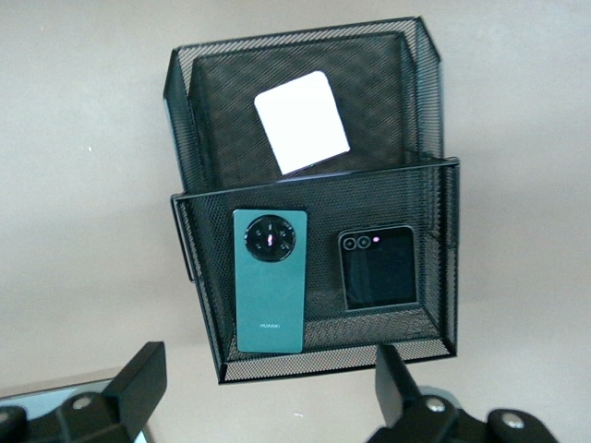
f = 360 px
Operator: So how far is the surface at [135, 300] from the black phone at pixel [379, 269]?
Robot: 35.2 cm
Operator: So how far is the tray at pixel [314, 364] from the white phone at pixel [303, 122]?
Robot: 24.7 cm
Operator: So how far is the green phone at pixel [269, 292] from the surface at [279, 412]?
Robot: 31.4 cm
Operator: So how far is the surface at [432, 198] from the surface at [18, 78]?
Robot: 49.3 cm
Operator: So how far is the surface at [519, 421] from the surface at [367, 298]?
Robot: 26.2 cm
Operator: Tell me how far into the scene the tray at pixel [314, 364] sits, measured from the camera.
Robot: 36.8 cm
